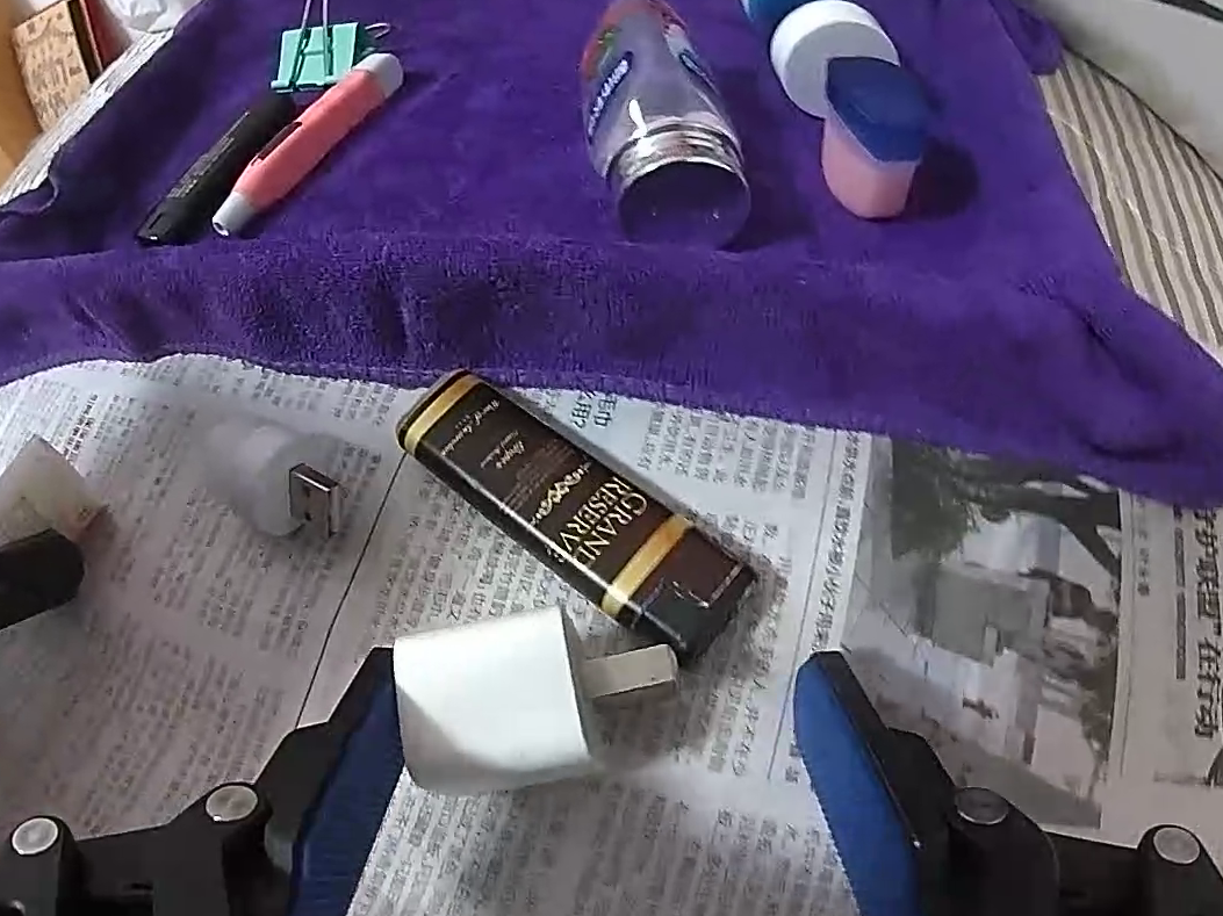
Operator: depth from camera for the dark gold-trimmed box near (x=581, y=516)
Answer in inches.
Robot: 5.2 in
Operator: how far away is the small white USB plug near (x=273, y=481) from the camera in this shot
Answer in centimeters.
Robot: 13.5 cm
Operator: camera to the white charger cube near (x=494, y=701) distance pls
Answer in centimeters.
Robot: 10.3 cm
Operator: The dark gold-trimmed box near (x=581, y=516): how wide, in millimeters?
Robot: 23 mm
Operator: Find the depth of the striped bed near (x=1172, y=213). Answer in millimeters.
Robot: 167 mm
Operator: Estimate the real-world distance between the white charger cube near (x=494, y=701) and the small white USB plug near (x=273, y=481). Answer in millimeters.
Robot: 69 mm
